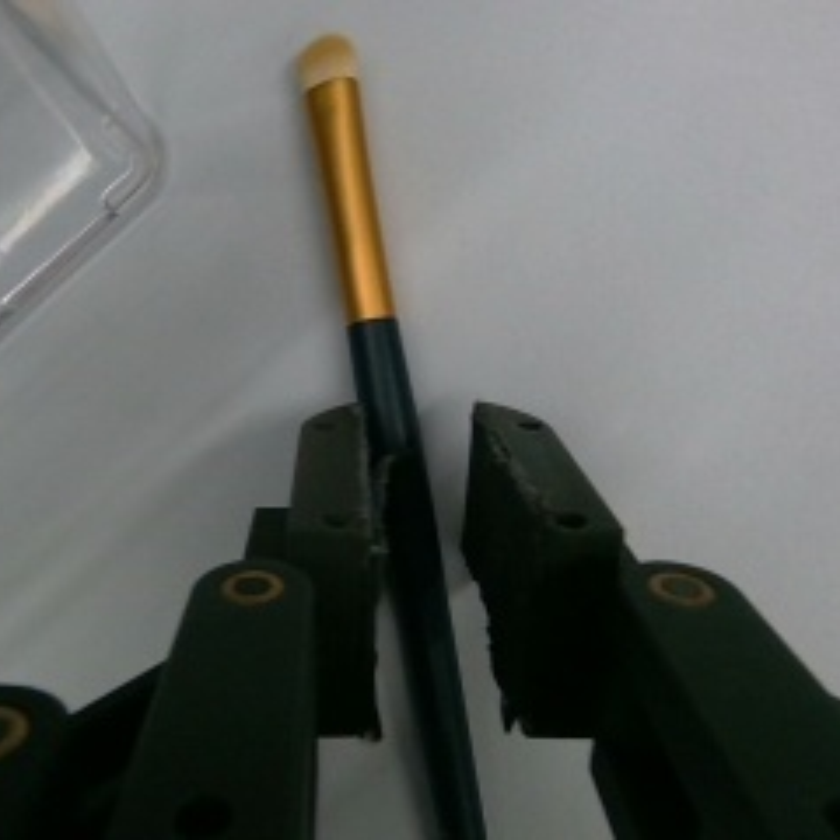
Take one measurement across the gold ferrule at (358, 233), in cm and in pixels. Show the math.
True size ~ 3.4 cm
Edges: (330, 83), (374, 317)
Size in pixels = sqrt((374 - 330)**2 + (317 - 83)**2) = 238 px
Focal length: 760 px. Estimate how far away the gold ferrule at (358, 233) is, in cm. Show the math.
Distance = focal length * true size / size in pixels = 760 * 3.4 / 238 = 10.9 cm
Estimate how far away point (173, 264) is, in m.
0.11
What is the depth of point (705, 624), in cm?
6.3
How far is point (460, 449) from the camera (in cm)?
10.7
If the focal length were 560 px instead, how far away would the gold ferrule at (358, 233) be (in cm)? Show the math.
Distance = focal length * true size / size in pixels = 560 * 3.4 / 238 = 8.0 cm
